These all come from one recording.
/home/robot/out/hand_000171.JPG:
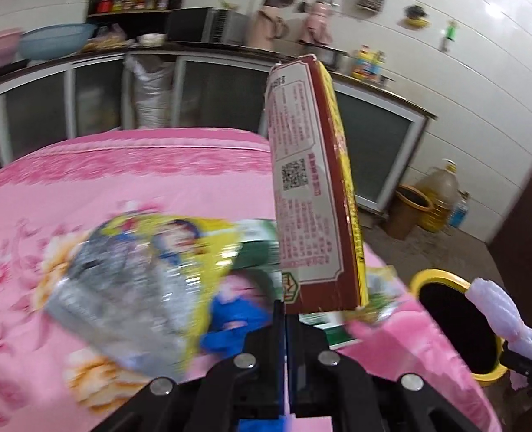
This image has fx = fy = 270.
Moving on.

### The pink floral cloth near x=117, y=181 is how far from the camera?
0.408 m

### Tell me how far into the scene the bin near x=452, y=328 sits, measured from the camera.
0.462 m

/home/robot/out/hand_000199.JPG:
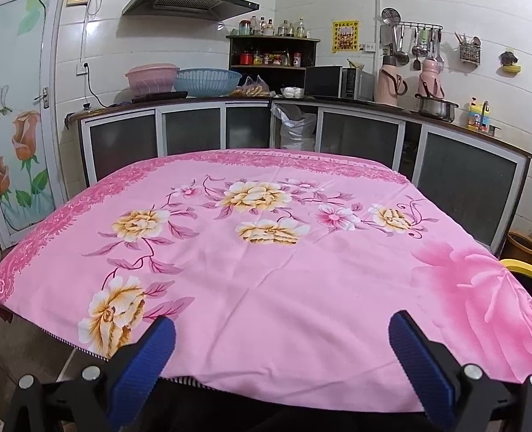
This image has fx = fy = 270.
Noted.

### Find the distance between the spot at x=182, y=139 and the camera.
1.574 m

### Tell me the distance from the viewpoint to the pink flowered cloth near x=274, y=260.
0.302 m

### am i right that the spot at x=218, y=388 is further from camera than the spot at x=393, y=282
No

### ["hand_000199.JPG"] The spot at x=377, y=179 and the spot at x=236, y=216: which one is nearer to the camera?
The spot at x=236, y=216

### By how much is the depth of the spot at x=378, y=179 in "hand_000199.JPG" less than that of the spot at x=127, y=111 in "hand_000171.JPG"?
0.887 m

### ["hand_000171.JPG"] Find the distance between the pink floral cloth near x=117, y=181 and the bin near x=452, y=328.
0.755 m

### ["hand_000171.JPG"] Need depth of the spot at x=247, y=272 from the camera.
0.302 m

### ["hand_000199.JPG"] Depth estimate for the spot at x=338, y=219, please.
0.421 m

